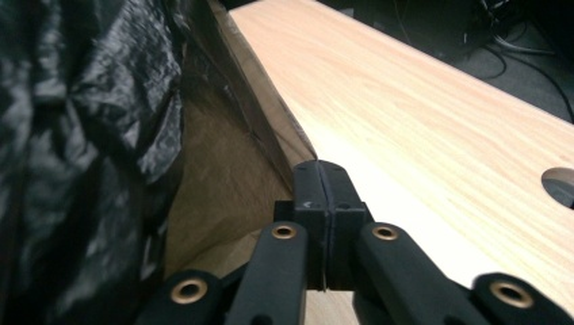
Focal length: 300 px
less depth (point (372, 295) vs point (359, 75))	point (372, 295)
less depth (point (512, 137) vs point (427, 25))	point (512, 137)
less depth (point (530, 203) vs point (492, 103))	point (530, 203)
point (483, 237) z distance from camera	241 millimeters
